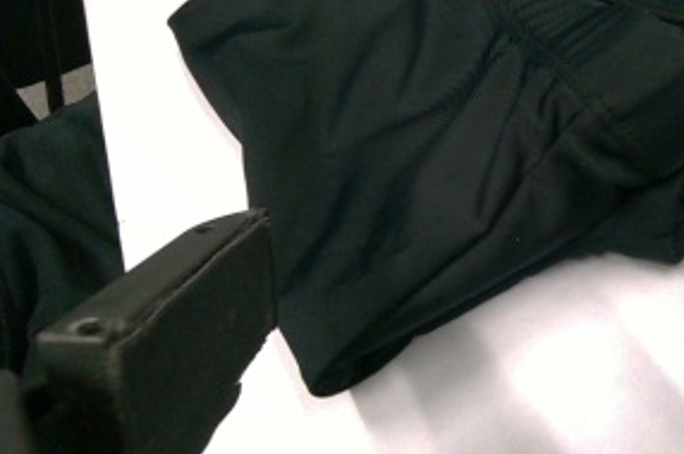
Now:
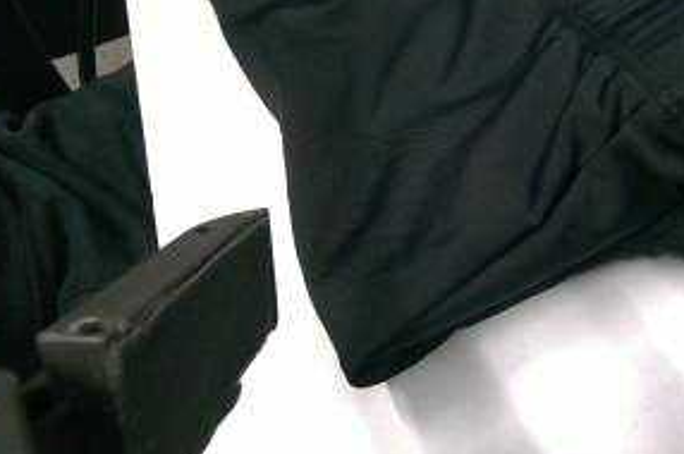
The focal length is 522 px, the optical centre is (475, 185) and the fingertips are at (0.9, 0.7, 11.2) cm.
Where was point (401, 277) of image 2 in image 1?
[356, 288]
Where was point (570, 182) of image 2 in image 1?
[514, 190]
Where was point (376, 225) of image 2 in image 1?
[334, 240]
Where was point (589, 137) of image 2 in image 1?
[531, 146]
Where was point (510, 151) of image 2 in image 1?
[459, 162]
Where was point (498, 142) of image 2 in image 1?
[447, 154]
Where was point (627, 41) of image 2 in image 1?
[565, 54]
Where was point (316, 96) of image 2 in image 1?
[277, 118]
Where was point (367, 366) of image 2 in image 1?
[327, 375]
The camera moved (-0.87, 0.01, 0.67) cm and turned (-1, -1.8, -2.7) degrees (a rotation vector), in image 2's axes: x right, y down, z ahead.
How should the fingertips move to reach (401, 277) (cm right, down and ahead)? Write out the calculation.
Match in image 1: (356, 288)
Lens distortion: small
Corrected for the turn = (356, 288) rotated by (1, 1.8, 2.7) degrees = (369, 273)
Disparity in x = 369 - 401 = -32 px
Pixels from centre = 369 - 475 = -106 px
Depth = (focal length * move right - pixels from centre * move ahead) / disparity = (522 * (-0.87) - (-106) * 0.67) / (-32) = (-454.14 - (-71.02)) / (-32) = -383.12 / (-32) = 12.0 cm
Right of the camera = (x - centre x) * depth / focal length = (401 - 475) * 12.0 / 522 = -1.7 cm
Down from the camera = (y - centre y) * depth / focal length = (277 - 185) * 12.0 / 522 = 2.1 cm
From the fingertips = (right, down, depth) - fingertips = (-1.7, 2.1, 12.0) - (0.9, 0.7, 11.2) = (-2.6, 1.4, 0.8) cm
Between the fingers? maybe
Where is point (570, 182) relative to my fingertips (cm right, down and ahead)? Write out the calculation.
Match in image 1: (514, 190)
Lens distortion: small
Corrected for the turn = (514, 190) rotated by (1, 1.8, 2.7) degrees = (530, 183)
Disparity in x = 530 - 570 = -40 px
Pixels from centre = 530 - 475 = 55 px
Depth = (focal length * move right - pixels from centre * move ahead) / disparity = (522 * (-0.87) - 55 * 0.67) / (-40) = (-454.14 - 36.85) / (-40) = -490.99 / (-40) = 12.3 cm
Right of the camera = (x - centre x) * depth / focal length = (570 - 475) * 12.3 / 522 = 2.2 cm
Down from the camera = (y - centre y) * depth / focal length = (182 - 185) * 12.3 / 522 = -0.1 cm
From the fingertips = (right, down, depth) - fingertips = (2.2, -0.1, 12.3) - (0.9, 0.7, 11.2) = (1.3, -0.8, 1.1) cm
Between the fingers? maybe
